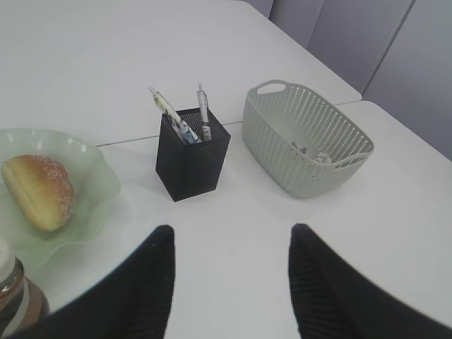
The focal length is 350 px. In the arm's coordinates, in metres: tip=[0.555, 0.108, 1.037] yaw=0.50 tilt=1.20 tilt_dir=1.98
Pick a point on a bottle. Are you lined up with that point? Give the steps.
Bottle: at (24, 304)
Spot straight below the gripper: below the picture
Gap right in the picture ≈ -0.114 m
Gap up in the picture ≈ 0.050 m
Picture right, in the arm's axes = (cos(yaw), sin(yaw)) = (cos(0.50), sin(0.50)) = (0.878, 0.479)
Picture up, in the arm's axes = (-sin(yaw), cos(yaw)) = (-0.479, 0.878)
Move = gap right * picture right + gap up * picture up = -0.114 * (0.878, 0.479) + 0.050 * (-0.479, 0.878) = (-0.124, -0.011) m
New position = tip + move = (0.555, 0.108) + (-0.124, -0.011) = (0.431, 0.097) m
Length of the move = sqrt((-0.124)^2 + (-0.011)^2) = 0.124 m
Lined up (within 0.02 m)? 0.124 >= 0.02, so no
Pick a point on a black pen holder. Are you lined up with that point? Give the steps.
Black pen holder: at (188, 167)
Spot straight below the gripper: below the picture
Gap right in the picture ≈ -0.003 m
Gap up in the picture ≈ 0.264 m
Picture right, in the arm's axes = (cos(yaw), sin(yaw)) = (cos(0.50), sin(0.50)) = (0.878, 0.479)
Picture up, in the arm's axes = (-sin(yaw), cos(yaw)) = (-0.479, 0.878)
Move = gap right * picture right + gap up * picture up = -0.003 * (0.878, 0.479) + 0.264 * (-0.479, 0.878) = (-0.129, 0.230) m
New position = tip + move = (0.555, 0.108) + (-0.129, 0.230) = (0.426, 0.338) m
Length of the move = sqrt((-0.129)^2 + 0.230^2) = 0.264 m
Lined up (within 0.02 m)? 0.264 >= 0.02, so no
